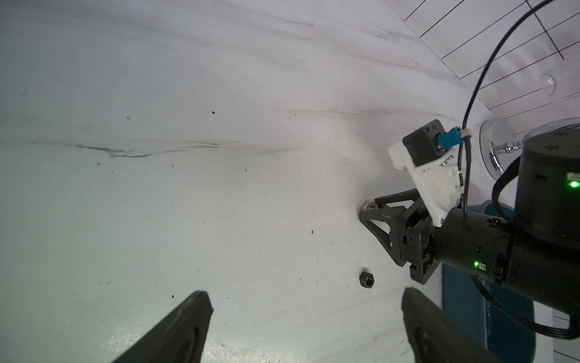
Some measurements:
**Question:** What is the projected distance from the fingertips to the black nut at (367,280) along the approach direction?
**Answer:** 5 inches

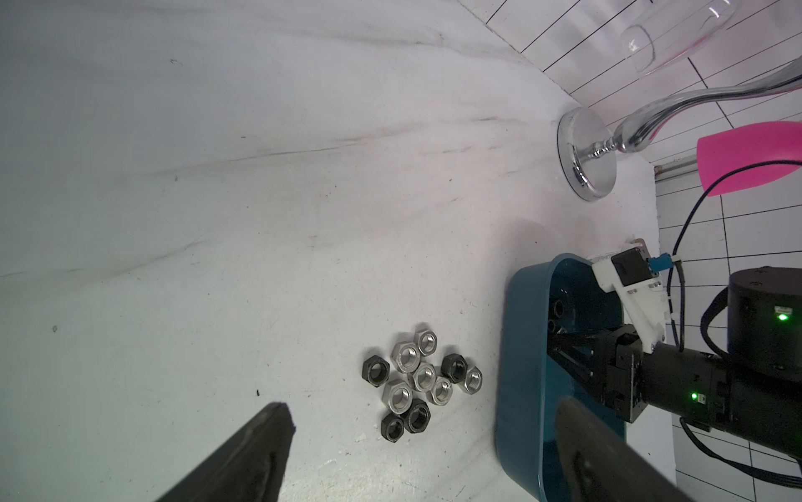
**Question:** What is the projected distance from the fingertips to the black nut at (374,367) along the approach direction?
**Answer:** 5 inches

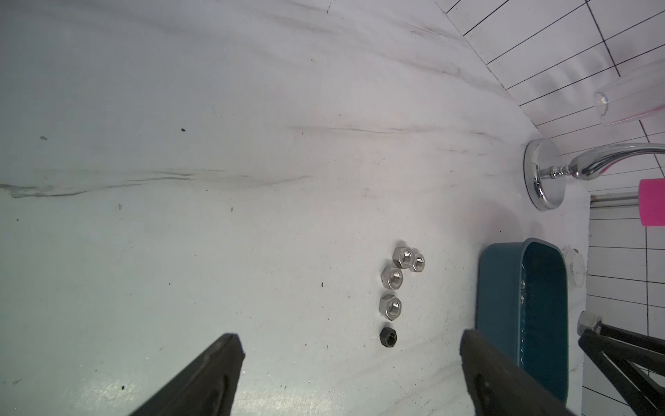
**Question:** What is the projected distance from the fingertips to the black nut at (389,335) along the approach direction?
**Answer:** 5 inches

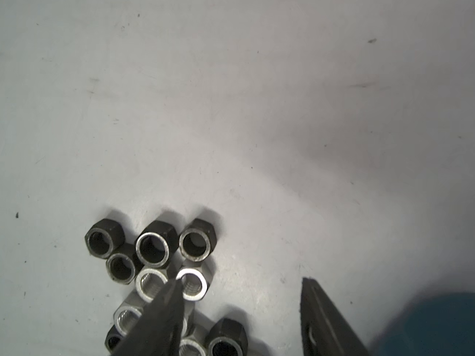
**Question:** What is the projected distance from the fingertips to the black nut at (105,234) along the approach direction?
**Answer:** 2 inches

